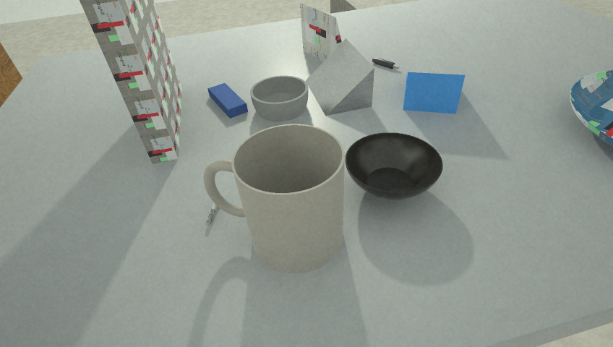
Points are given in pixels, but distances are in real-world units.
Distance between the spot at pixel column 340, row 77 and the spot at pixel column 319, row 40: 137 mm
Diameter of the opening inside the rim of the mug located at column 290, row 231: 86 mm
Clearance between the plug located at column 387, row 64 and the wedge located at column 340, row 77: 58 mm
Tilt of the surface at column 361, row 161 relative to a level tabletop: 48 deg
